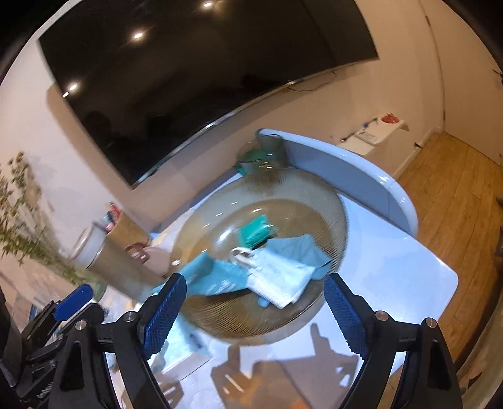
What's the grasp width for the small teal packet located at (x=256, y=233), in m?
0.043 m
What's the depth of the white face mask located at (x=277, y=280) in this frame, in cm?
23.6 cm
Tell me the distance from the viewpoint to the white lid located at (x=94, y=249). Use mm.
201 mm
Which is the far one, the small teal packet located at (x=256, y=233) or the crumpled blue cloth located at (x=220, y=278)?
The small teal packet
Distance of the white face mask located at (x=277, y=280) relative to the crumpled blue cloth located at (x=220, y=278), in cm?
7.3 cm
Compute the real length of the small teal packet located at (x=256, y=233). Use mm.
62 mm
